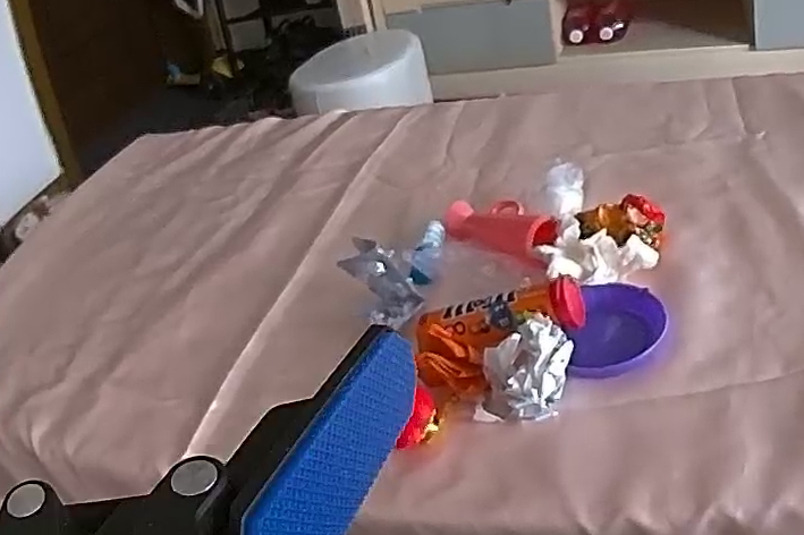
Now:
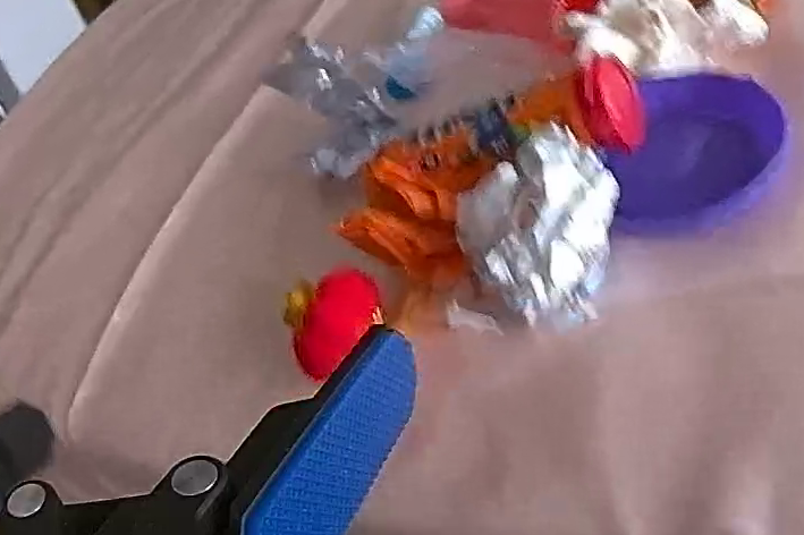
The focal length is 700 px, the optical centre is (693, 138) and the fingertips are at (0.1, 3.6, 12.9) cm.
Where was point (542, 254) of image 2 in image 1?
[537, 378]
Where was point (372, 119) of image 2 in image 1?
[404, 295]
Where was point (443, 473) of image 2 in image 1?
[472, 493]
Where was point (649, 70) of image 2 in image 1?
[588, 282]
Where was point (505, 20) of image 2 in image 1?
[489, 238]
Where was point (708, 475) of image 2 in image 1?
[619, 490]
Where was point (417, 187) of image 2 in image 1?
[454, 340]
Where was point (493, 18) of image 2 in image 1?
[480, 234]
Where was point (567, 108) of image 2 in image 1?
[545, 304]
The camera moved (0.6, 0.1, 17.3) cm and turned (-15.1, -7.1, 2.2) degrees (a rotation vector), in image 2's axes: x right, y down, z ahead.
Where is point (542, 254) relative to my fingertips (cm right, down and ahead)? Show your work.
In image 1: (537, 378)
Lens distortion: too large to triangulate
Depth: about 16.9 cm
Right of the camera: about -3.8 cm
Down from the camera: about 2.9 cm
Offset = (right, down, depth) - fingertips = (-3.8, 2.9, 16.9) - (0.1, 3.6, 12.9) = (-3.9, -0.7, 4.0) cm
If I closed now, would that point be between the fingertips? no
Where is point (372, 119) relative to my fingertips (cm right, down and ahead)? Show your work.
In image 1: (404, 295)
Lens distortion: significant, but it mostly cancels in the depth
Corrected for the turn = (404, 295) rotated by (15.1, 7.1, -2.2) degrees = (509, 114)
Shift in x = 509 - 372 = 137 px
Pixels from centre = 509 - 693 = -184 px
Depth = (focal length * move right - pixels from centre * move ahead) / shift = (700 * 0.6 - (-184) * 17.3) / 137 = (420 - (-3183.2)) / 137 = 3603.2 / 137 = 26.3 cm
Right of the camera: about -13.0 cm
Down from the camera: about -0.8 cm
Offset = (right, down, depth) - fingertips = (-13.0, -0.8, 26.3) - (0.1, 3.6, 12.9) = (-13.1, -4.4, 13.4) cm
If I closed now, would that point be between the fingertips? no
